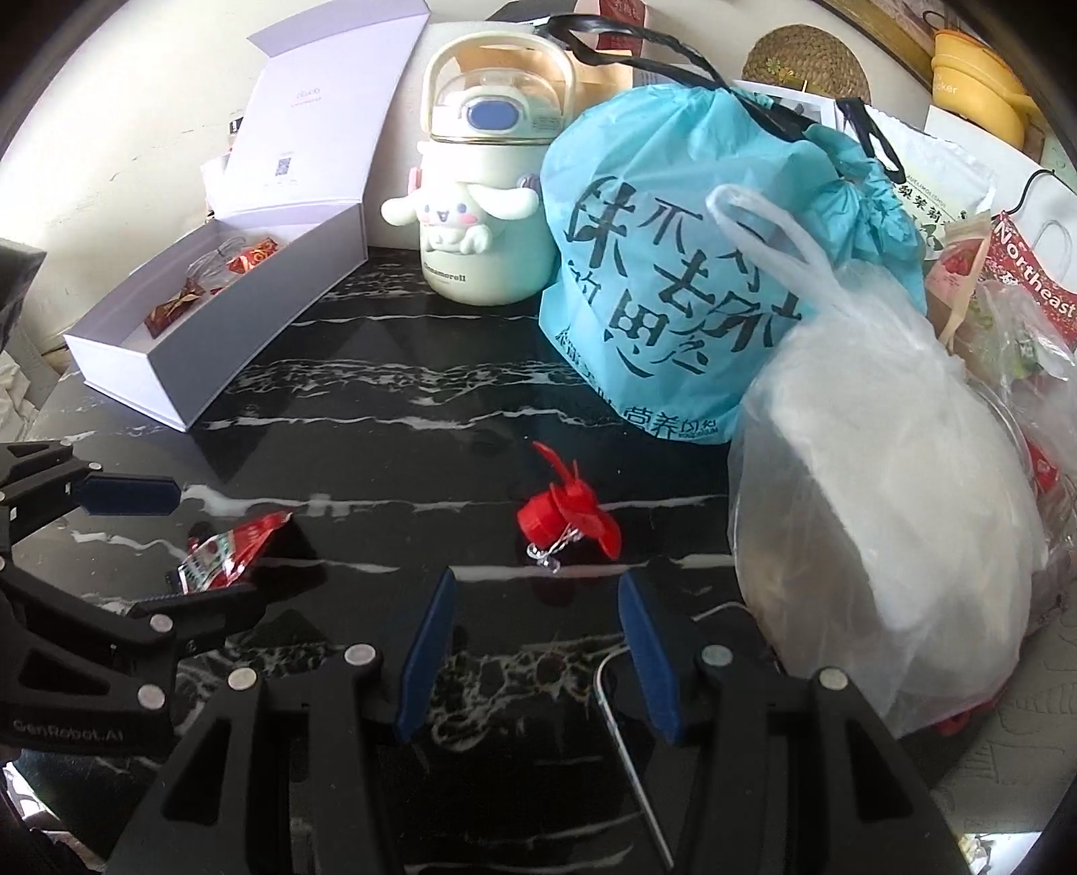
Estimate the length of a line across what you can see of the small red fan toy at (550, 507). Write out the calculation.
Actual size ≈ 3.1 cm
Endpoints: (518, 518), (595, 494)
Size in the image = √((595 - 518)² + (518 - 494)²) = 81 px
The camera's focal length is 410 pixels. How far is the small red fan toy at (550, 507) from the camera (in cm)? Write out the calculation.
Distance from the camera = focal length · actual size / size in the image = 410 · 3.1 / 81 = 15.7 cm
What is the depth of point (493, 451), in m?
0.196
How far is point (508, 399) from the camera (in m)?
0.219
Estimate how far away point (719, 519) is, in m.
0.183
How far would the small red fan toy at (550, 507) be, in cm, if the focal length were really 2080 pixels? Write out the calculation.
Distance from the camera = focal length · actual size / size in the image = 2080 · 3.1 / 81 = 79.6 cm
